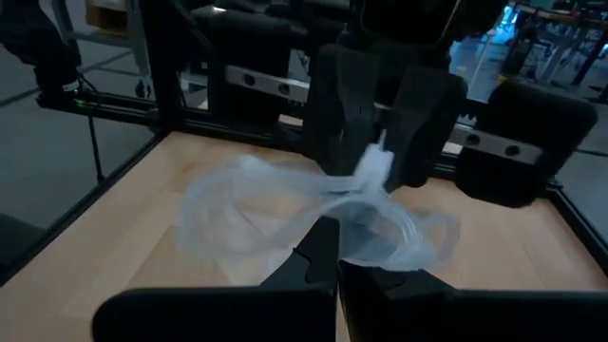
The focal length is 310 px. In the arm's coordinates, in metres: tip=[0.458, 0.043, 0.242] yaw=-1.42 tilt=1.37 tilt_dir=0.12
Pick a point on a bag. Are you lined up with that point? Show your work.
Bag: pixel (335, 213)
Spot straight below the gripper: (336, 224)
Gap right in the picture ≈ -0.003 m
Gap up in the picture ≈ -0.004 m
Picture right, in the arm's axes = (cos(yaw), sin(yaw)) = (cos(-1.42), sin(-1.42)) = (0.150, -0.989)
Picture up, in the arm's axes = (-sin(yaw), cos(yaw)) = (0.989, 0.150)
Move = gap right × picture right + gap up × picture up = -0.003 × (0.150, -0.989) + (-0.004) × (0.989, 0.150) = (-0.004, 0.002) m
New position = tip + move = (0.458, 0.043) + (-0.004, 0.002) = (0.454, 0.045) m
Distance to move = √((-0.004)² + 0.002²) = 0.004 m
Lined up (within 0.02 m)? 0.004 < 0.02, so yes
